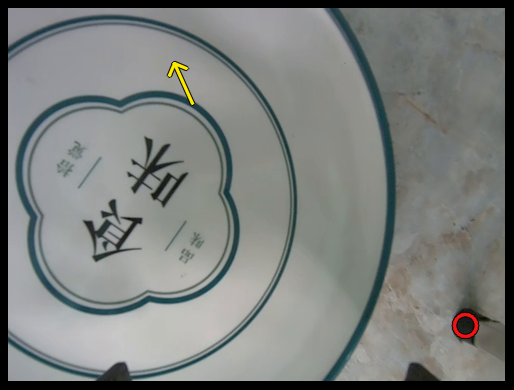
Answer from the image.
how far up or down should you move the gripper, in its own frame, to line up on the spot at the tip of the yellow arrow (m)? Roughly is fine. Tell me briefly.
Looks like 0.09 meters up.
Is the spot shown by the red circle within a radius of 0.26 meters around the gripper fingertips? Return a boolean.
True
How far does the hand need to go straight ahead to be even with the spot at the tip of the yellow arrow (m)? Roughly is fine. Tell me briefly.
0.07 meters forward.
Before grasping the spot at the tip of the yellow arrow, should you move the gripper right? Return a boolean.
False
